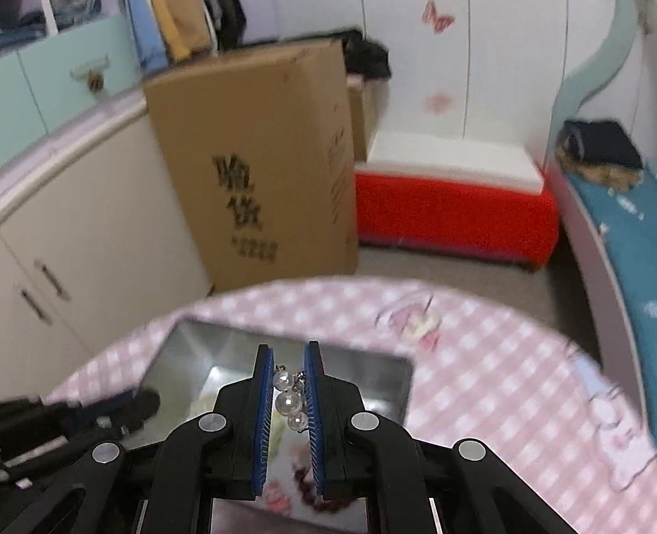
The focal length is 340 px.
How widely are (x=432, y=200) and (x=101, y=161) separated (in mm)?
1016

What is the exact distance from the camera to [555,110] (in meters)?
1.064

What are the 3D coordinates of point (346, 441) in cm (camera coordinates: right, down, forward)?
(0.5, 4.1, 7.4)

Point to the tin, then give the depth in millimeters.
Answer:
[364, 367], 193 millimeters

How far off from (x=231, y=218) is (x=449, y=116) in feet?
3.193

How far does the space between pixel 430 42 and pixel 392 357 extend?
1.321m

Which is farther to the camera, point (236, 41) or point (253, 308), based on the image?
point (236, 41)

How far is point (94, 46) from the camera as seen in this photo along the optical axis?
60.8 cm

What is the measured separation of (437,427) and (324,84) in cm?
74.2

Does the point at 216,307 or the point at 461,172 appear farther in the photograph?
the point at 461,172

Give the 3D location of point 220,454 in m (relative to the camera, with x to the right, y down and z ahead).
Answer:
(-0.024, 0.043, 0.068)

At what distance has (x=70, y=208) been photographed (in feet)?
1.944

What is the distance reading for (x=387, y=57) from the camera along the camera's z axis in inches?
42.26

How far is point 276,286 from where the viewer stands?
12.27 inches

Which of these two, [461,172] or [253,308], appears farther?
[461,172]

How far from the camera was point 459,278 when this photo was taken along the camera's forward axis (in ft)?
4.144

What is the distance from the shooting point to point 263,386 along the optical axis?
0.311 ft

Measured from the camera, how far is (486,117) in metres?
1.211
